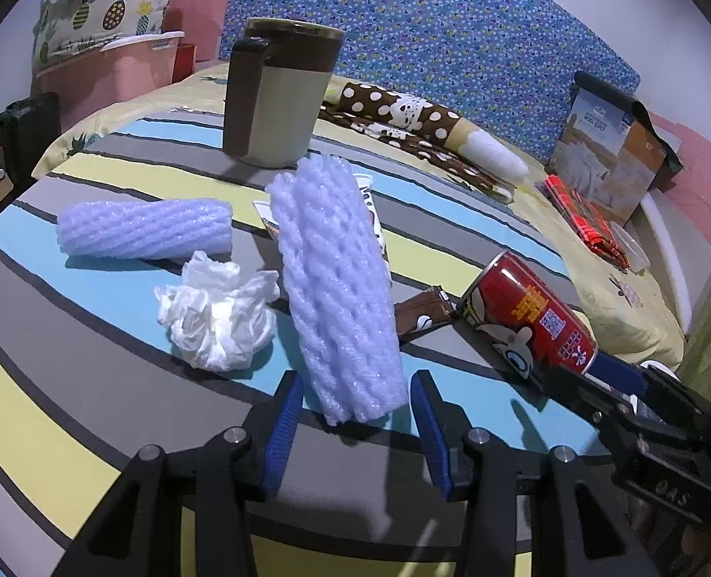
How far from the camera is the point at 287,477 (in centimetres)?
9.7

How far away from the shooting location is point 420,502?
10.2 cm

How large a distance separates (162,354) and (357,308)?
0.091 meters

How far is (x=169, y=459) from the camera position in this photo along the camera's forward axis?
62mm

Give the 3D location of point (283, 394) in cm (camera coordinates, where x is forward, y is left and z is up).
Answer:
(9.8, 2.5, -3.6)

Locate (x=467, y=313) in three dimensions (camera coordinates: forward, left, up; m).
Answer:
(0.174, -0.068, -0.015)

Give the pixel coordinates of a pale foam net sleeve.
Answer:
[335,282]

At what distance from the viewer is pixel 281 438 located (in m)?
0.081

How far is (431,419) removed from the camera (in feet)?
0.278

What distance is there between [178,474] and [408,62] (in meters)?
1.388

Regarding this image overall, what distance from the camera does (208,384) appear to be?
11.2 cm

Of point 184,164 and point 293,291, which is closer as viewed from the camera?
point 293,291

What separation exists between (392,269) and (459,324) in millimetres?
57

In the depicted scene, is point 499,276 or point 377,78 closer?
point 499,276

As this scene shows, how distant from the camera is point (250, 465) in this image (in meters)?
0.065

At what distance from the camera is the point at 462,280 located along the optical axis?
8.40 inches

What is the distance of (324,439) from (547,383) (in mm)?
113

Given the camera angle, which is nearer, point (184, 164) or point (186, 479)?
point (186, 479)
